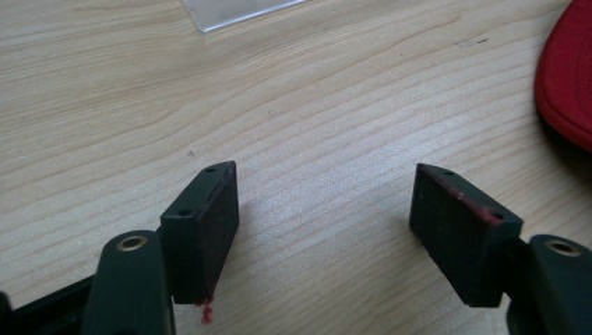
pixel (529,88)-pixel (295,244) closer to camera: pixel (295,244)
pixel (277,288) observed depth: 9.6 cm
pixel (316,115) range from camera: 13.1 cm
measured depth of pixel (432,69): 14.5 cm
pixel (485,158) depth (from camera): 12.1 cm
